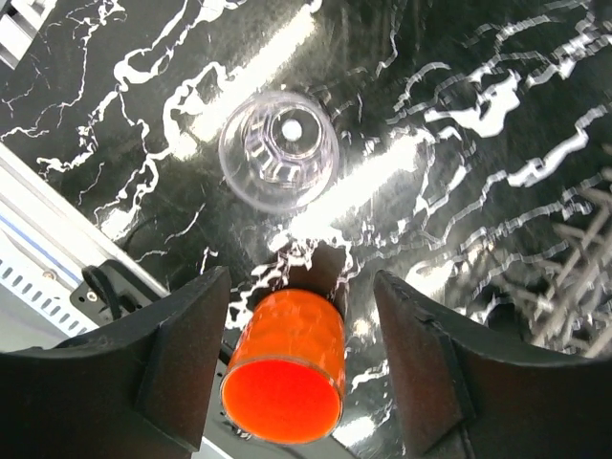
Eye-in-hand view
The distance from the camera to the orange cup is 24.8 cm.
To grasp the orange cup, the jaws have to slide left.
